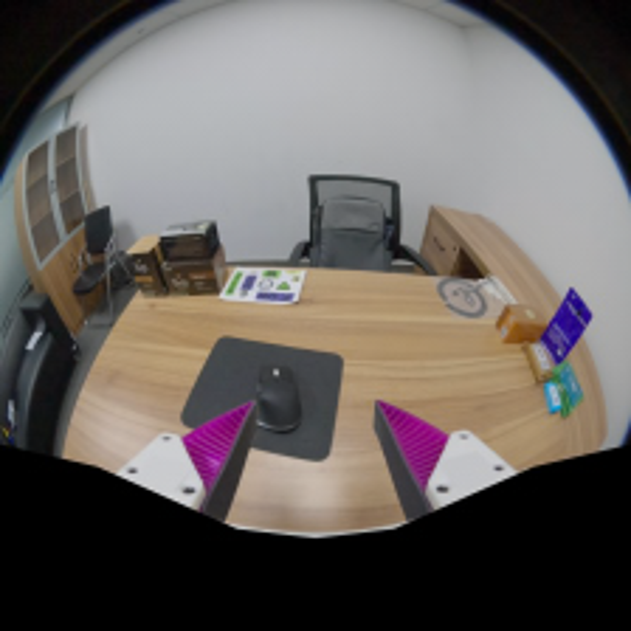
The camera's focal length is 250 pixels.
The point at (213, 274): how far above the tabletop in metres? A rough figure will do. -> 0.06
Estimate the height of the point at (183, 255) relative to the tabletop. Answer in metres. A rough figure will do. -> 0.12
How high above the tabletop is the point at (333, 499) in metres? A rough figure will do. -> 0.00
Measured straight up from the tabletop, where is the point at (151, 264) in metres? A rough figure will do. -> 0.11
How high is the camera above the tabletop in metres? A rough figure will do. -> 0.38
